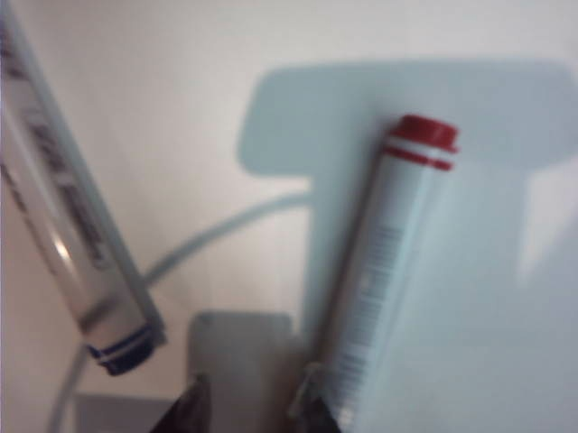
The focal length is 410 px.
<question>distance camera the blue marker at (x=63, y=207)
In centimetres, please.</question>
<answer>10.5cm.</answer>
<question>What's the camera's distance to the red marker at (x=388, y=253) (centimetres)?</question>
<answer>9.9cm.</answer>
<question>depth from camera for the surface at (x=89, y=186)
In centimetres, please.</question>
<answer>11.4cm.</answer>
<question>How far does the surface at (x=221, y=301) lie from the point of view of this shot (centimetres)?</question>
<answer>11.7cm.</answer>
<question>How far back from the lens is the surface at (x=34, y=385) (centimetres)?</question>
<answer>13.1cm.</answer>
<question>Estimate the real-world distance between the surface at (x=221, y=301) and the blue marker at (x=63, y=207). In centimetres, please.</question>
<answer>4.8cm.</answer>
